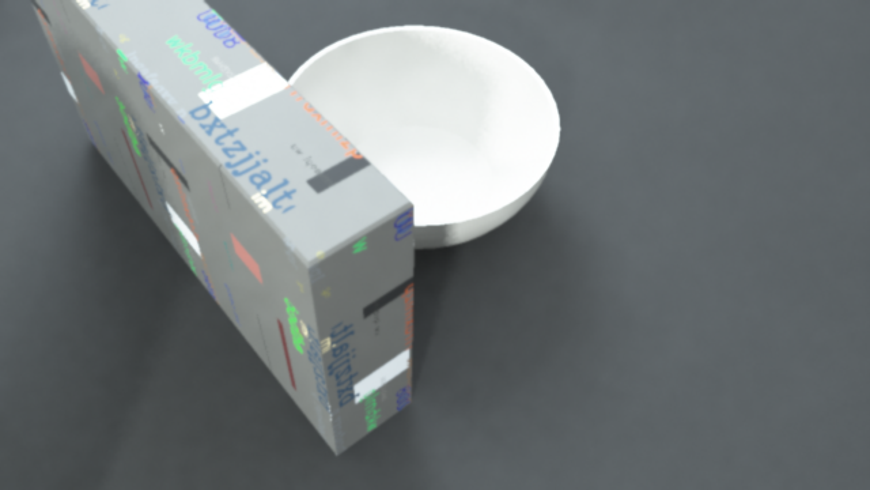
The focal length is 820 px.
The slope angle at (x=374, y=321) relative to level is 90 deg.
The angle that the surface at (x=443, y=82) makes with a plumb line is 33 deg.
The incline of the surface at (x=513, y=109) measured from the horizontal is 61 deg.
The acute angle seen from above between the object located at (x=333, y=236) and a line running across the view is 51 deg.
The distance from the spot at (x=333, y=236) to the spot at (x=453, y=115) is 159 millimetres.
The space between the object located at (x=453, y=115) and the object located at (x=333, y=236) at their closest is 10 millimetres.
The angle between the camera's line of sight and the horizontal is 52 deg.
